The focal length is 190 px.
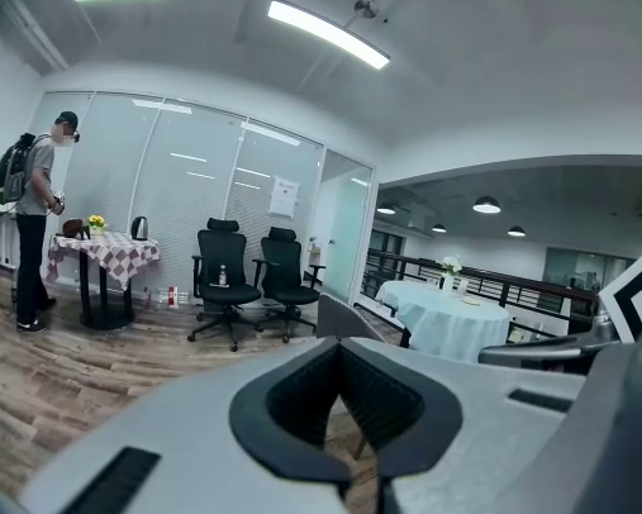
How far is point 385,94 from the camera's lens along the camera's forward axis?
2.364m

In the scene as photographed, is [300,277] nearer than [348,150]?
Yes

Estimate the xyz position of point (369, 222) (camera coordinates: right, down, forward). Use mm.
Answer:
(788, -574, 3051)

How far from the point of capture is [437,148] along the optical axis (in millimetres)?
2074

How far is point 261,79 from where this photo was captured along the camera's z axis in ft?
6.371

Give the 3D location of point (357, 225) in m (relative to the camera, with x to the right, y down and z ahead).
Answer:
(0.611, -0.521, 3.135)

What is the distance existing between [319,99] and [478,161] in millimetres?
2314

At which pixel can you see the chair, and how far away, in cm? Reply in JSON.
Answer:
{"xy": [334, 313], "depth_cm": 72.1}

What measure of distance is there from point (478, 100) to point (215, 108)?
322.2 centimetres

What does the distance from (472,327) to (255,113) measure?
303.1 cm

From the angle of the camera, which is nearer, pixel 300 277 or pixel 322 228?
pixel 300 277

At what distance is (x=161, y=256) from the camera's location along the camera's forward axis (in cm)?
182.7

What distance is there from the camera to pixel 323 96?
2340 mm

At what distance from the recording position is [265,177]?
2.243 meters

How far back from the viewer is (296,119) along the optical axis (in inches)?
89.32

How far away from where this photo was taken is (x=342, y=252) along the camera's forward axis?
11.303 ft

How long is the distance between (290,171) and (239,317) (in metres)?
1.878

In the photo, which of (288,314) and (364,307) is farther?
(364,307)
